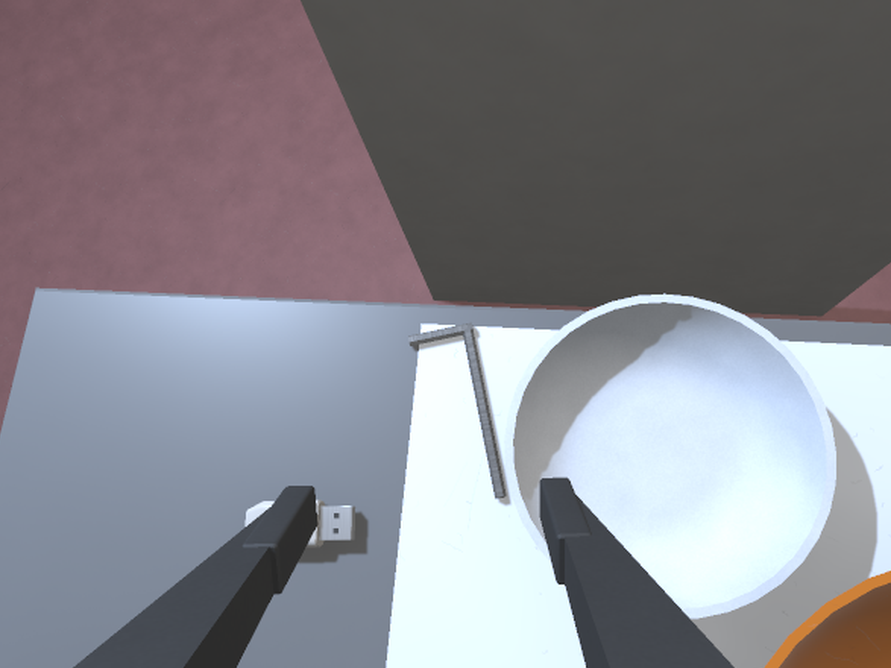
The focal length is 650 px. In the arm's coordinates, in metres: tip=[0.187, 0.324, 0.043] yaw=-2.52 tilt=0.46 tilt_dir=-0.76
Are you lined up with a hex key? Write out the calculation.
Hex key: at (478, 395)
Where the gripper would land: (476, 517)
Offset right in the picture ≈ 0.003 m
Offset up in the picture ≈ 0.045 m
Picture right, in the arm's axes = (cos(yaw), sin(yaw)) = (cos(-2.52), sin(-2.52)) = (-0.813, -0.582)
Picture up, in the arm's axes = (-sin(yaw), cos(yaw)) = (0.582, -0.813)
Move = offset right * picture right + offset up * picture up = 0.003 * (-0.813, -0.582) + 0.045 * (0.582, -0.813) = (0.024, -0.038) m
New position = tip + move = (0.187, 0.324) + (0.024, -0.038) = (0.211, 0.286) m
Length of the move = sqrt(0.024^2 + (-0.038)^2) = 0.045 m
Lined up (within 0.02 m)? 0.045 >= 0.02, so no
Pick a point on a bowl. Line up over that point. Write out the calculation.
Bowl: at (679, 445)
Where the gripper would land: (476, 517)
Offset right in the picture ≈ 0.073 m
Offset up in the picture ≈ 0.023 m
Picture right, in the arm's axes = (cos(yaw), sin(yaw)) = (cos(-2.52), sin(-2.52)) = (-0.813, -0.582)
Picture up, in the arm's axes = (-sin(yaw), cos(yaw)) = (0.582, -0.813)
Move = offset right * picture right + offset up * picture up = 0.073 * (-0.813, -0.582) + 0.023 * (0.582, -0.813) = (-0.046, -0.061) m
New position = tip + move = (0.187, 0.324) + (-0.046, -0.061) = (0.141, 0.263) m
Length of the move = sqrt((-0.046)^2 + (-0.061)^2) = 0.076 m
Lined up before the move (within 0.02 m)? 0.076 >= 0.02, so no
